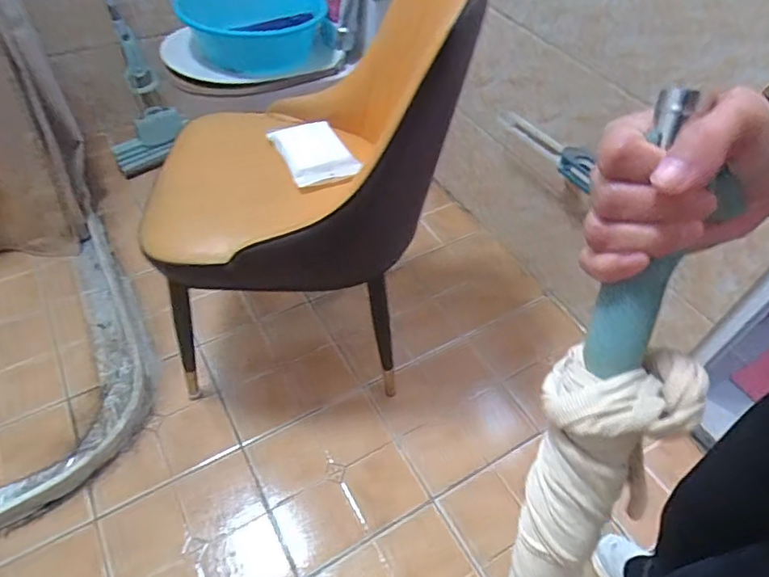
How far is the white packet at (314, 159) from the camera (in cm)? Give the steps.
Endpoints: (267, 134), (362, 167)
Real size ≈ 19.3 cm
Size in the image = sqrt((362 - 267)^2 + (167 - 134)^2) = 101 px
Focal length ≈ 510 px
Depth = focal length * real size / size in the image = 510 * 19.3 / 101 = 97.5 cm
